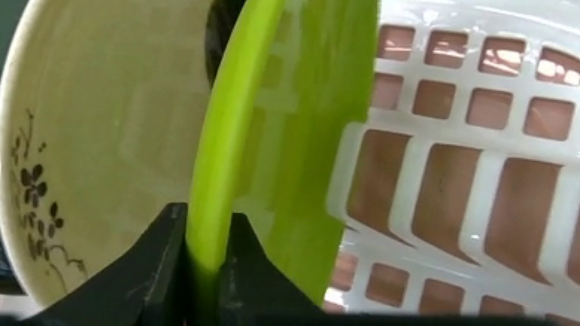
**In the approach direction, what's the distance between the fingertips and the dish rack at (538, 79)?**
~8.7cm.

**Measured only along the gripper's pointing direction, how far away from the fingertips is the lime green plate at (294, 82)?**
~5.2cm.

